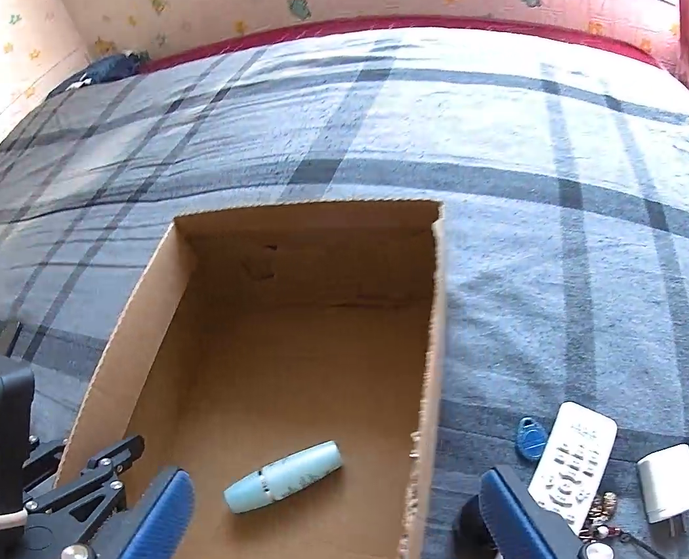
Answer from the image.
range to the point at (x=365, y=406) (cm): 29.6
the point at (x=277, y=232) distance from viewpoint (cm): 30.9
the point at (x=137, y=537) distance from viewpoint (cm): 6.9
